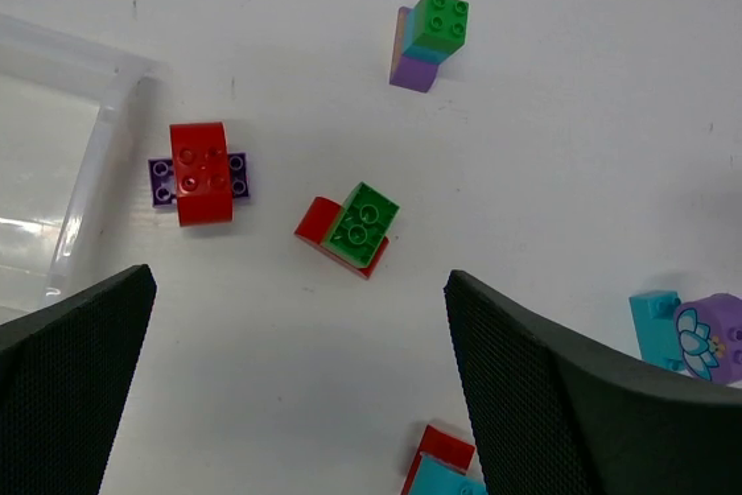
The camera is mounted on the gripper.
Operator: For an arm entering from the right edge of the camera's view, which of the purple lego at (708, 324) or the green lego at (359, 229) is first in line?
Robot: the purple lego
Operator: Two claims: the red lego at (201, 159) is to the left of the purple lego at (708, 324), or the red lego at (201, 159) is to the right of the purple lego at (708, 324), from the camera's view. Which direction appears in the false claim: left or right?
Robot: right
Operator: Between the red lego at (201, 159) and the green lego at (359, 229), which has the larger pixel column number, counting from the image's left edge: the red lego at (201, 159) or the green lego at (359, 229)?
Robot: the green lego
